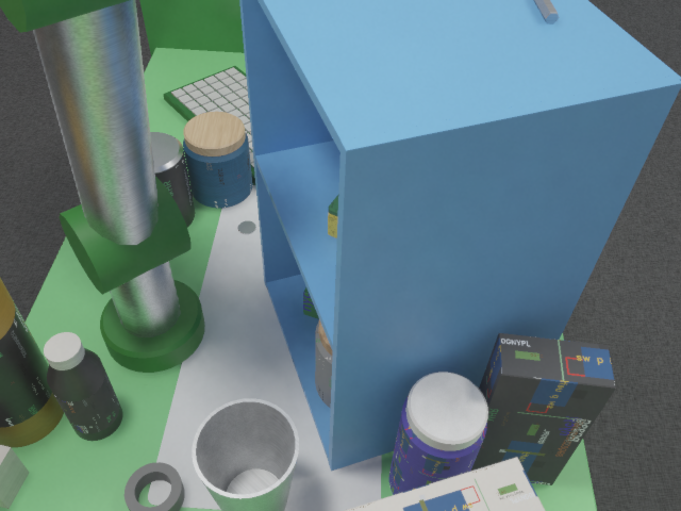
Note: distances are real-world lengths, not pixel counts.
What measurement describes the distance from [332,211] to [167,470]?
11.09 inches

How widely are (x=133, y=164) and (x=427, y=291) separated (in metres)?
0.234

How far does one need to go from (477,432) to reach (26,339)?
384mm

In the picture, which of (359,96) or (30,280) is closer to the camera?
(359,96)

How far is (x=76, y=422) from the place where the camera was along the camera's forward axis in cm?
60.6

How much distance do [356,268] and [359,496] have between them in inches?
11.36

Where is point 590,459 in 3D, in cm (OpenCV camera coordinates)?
(51.0, 41.6, 134.6)

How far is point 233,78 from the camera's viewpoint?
1019 mm

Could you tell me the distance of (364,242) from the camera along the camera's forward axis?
392 mm

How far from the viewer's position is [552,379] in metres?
0.488

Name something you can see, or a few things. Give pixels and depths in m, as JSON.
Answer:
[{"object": "cup", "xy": [247, 456], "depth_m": 0.598}, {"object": "bottle", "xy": [82, 388], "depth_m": 0.569}, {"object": "box", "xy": [542, 401], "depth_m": 0.511}]

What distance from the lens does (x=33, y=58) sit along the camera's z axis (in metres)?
2.267

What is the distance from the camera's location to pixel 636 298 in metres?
1.634

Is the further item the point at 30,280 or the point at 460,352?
the point at 30,280

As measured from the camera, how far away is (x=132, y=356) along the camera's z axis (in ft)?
2.164

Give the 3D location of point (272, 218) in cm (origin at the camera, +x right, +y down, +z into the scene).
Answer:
(-7.0, -3.8, 68.8)

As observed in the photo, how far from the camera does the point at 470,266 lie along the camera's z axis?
1.475 feet

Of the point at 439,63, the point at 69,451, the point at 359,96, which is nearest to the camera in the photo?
the point at 359,96
